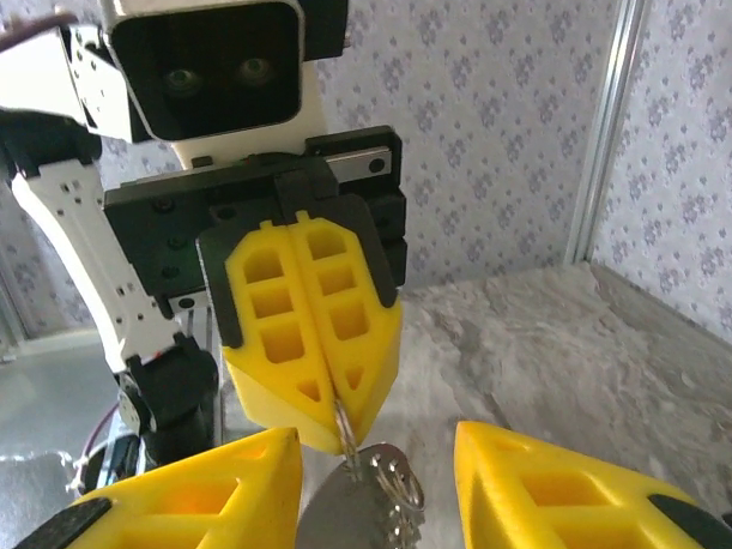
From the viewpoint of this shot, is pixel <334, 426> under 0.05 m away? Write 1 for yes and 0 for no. 0
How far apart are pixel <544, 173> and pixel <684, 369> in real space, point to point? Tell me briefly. Straight-line distance, pixel <544, 173> to pixel <684, 369>: 0.414 m.
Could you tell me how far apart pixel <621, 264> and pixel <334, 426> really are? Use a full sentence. The straight-line distance between pixel <621, 264> and pixel <334, 426> is 0.920 m.
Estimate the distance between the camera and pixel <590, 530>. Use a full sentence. The camera is separated from pixel <590, 530> by 0.059 m.
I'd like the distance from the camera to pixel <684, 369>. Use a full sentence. Relative to the camera, pixel <684, 369> sits at a depth of 0.635 m.
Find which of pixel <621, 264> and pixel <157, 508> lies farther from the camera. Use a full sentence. Of pixel <621, 264> and pixel <157, 508>, the one farther from the camera is pixel <621, 264>.
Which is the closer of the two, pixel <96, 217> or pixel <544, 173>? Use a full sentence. The nearer to the camera, of pixel <96, 217> and pixel <544, 173>, is pixel <96, 217>.
